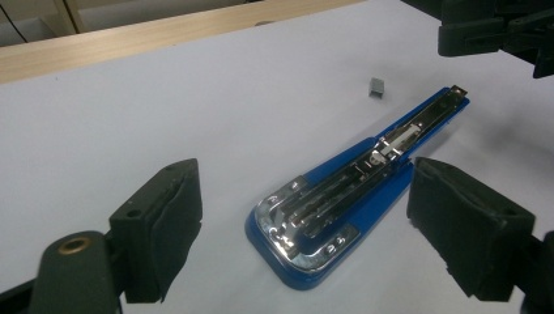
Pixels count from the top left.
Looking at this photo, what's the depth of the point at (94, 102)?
0.231m
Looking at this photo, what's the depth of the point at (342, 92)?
0.288m
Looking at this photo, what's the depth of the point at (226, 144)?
0.221m
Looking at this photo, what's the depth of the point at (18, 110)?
0.214m
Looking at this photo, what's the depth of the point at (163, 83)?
0.259m
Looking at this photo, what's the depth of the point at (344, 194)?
0.170m
